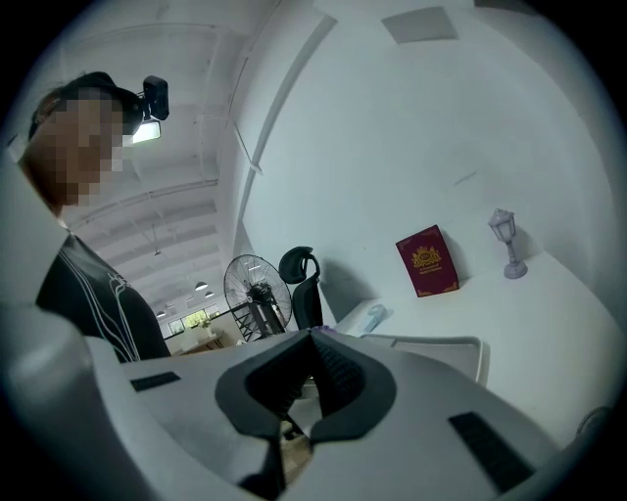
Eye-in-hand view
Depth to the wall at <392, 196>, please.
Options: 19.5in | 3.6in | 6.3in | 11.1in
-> 19.5in
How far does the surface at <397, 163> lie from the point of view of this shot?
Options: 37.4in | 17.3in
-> 17.3in
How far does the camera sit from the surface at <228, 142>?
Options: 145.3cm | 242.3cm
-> 145.3cm
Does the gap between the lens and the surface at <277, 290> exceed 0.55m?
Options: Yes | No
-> Yes
